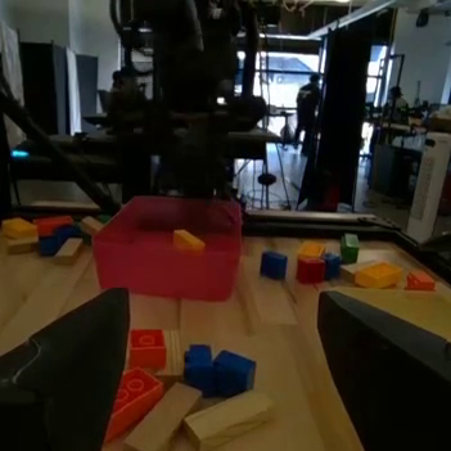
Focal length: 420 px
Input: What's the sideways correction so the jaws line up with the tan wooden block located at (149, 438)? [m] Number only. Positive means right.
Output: -0.039
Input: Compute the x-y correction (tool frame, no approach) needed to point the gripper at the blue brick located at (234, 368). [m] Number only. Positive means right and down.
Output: (+0.026, +0.169)
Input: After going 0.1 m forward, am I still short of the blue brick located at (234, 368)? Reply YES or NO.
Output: YES
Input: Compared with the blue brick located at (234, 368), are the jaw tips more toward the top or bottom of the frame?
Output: top
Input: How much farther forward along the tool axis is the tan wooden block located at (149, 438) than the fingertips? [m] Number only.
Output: 0.127
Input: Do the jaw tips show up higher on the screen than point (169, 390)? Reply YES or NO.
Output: YES
